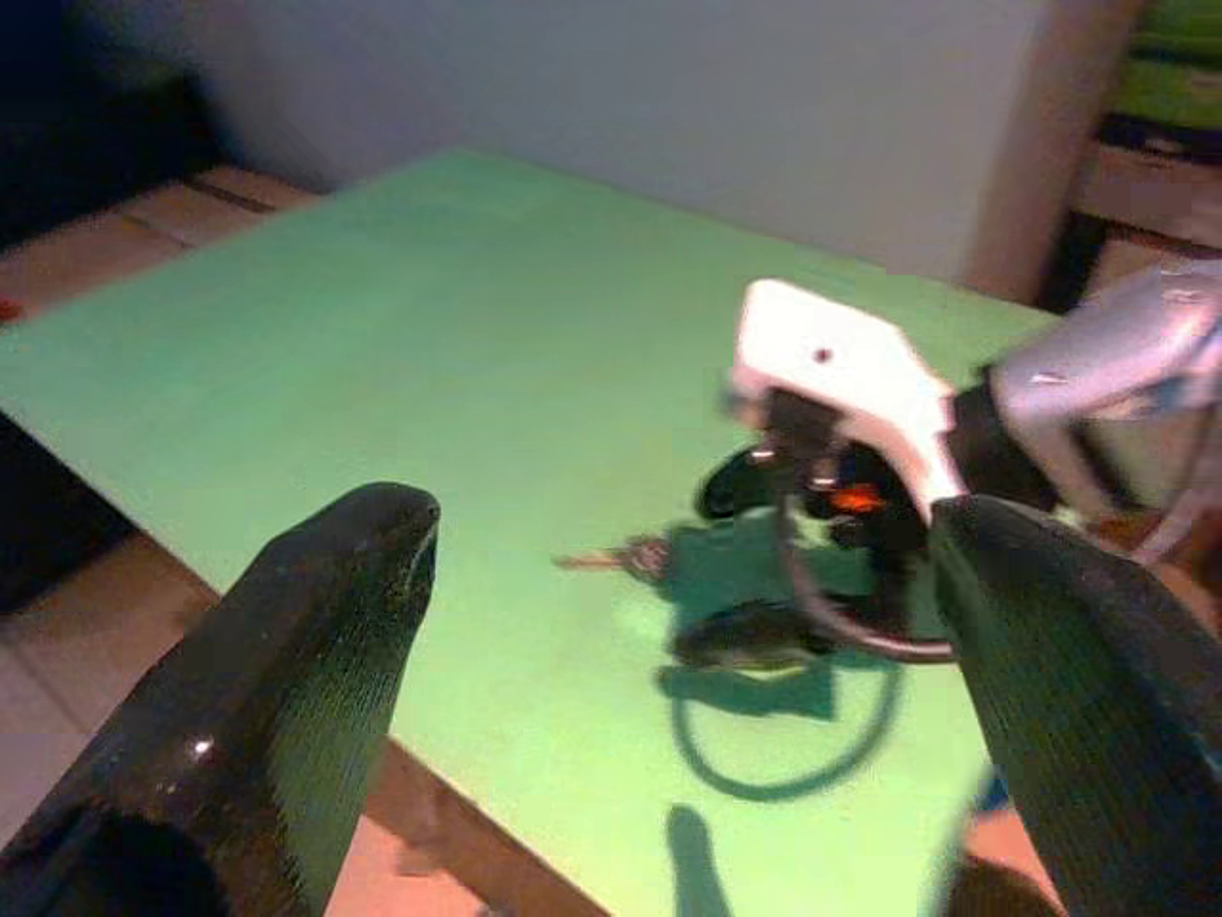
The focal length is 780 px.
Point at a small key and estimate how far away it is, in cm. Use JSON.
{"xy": [642, 558], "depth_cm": 36.8}
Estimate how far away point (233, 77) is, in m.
0.873
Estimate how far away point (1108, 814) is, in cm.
6.7
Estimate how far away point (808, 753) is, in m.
0.297
